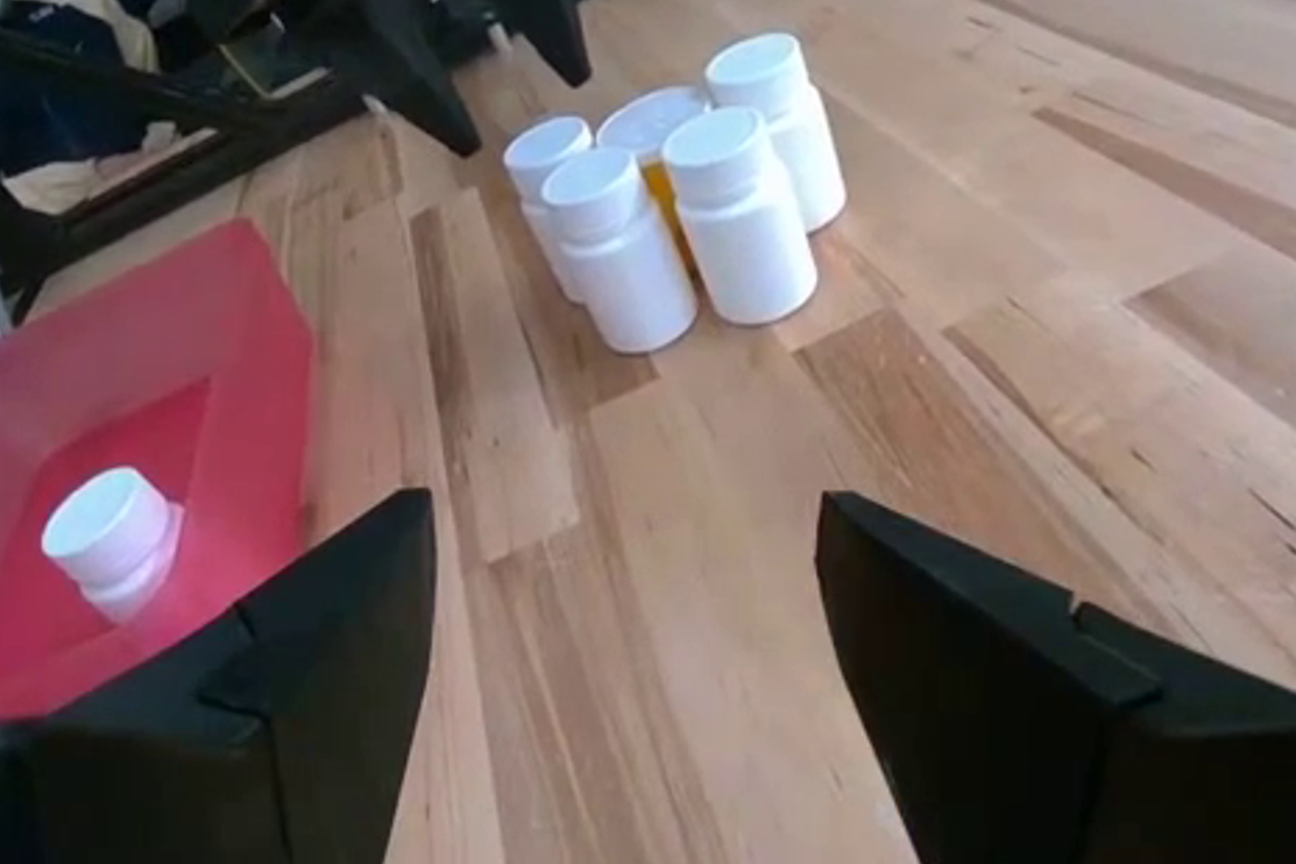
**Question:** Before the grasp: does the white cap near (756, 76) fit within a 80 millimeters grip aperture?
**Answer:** yes

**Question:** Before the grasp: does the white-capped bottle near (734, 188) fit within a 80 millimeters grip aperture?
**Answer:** yes

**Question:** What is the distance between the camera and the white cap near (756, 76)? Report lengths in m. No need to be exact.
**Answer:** About 0.32 meters.

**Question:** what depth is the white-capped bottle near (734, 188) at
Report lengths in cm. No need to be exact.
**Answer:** I'd say 30 centimeters.

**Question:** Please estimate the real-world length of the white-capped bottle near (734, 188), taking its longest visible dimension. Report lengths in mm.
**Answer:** Roughly 75 millimeters at its longest.

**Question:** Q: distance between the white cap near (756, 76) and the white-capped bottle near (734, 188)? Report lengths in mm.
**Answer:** About 55 millimeters.

